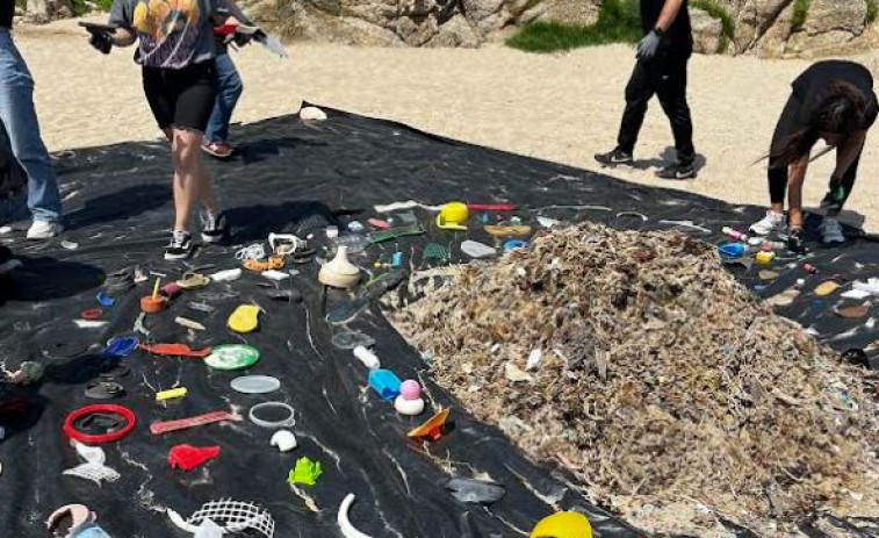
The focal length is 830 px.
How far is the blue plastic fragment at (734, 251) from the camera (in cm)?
508.6
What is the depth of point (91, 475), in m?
2.797
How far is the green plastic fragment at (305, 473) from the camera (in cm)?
286.5
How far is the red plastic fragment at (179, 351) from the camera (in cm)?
358.8
